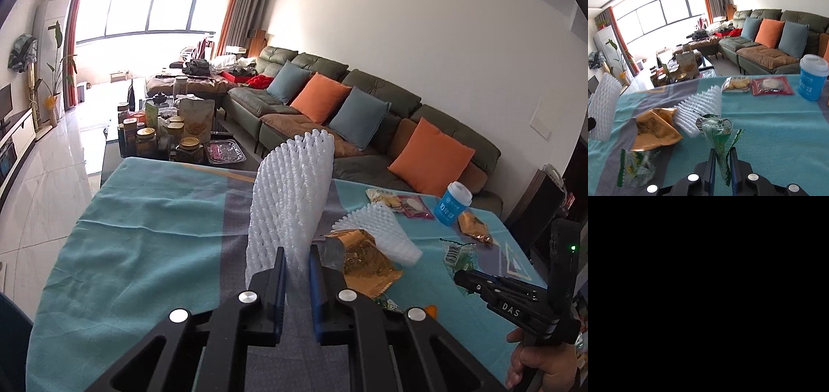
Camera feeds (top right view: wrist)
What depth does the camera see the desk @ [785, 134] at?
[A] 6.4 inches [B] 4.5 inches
A
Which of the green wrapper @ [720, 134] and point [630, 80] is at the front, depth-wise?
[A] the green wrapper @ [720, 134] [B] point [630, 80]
A
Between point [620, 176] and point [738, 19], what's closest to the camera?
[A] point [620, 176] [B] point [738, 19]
A
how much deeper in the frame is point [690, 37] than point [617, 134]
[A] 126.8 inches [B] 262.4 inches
A
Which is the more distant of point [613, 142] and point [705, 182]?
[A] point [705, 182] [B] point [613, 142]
B
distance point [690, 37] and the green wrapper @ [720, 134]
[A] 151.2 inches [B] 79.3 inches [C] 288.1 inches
A
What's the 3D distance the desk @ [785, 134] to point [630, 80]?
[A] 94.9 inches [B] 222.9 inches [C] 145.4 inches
C
